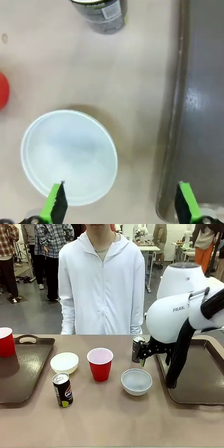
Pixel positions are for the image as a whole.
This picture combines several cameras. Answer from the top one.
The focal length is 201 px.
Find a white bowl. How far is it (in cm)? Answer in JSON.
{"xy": [69, 156], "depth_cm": 26.4}
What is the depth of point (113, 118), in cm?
24.9
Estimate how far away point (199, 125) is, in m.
0.241
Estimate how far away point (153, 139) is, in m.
0.252
